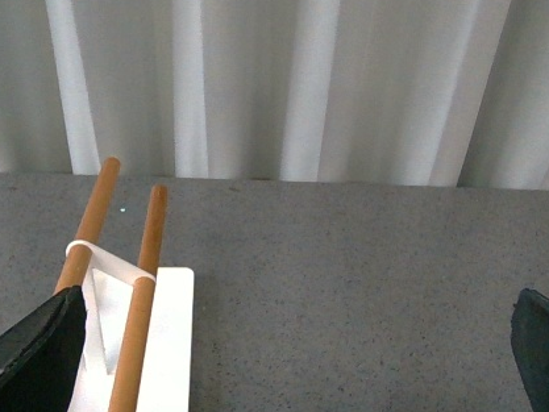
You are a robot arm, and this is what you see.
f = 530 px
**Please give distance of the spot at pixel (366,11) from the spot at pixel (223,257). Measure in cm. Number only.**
31.6

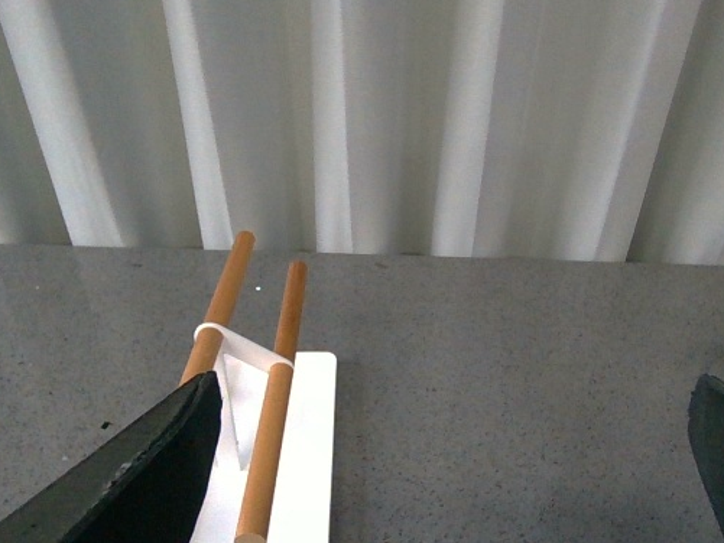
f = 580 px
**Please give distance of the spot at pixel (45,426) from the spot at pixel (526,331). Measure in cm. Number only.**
43.2

